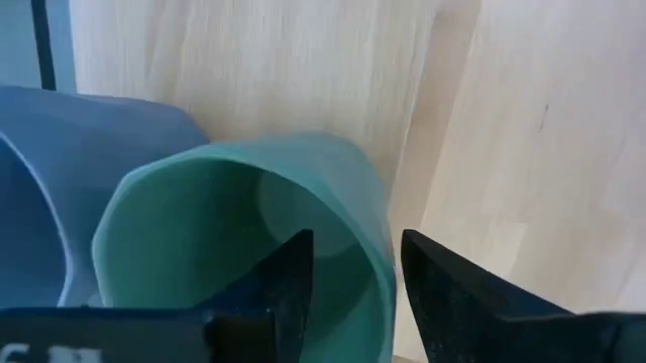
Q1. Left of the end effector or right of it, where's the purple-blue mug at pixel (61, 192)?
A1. left

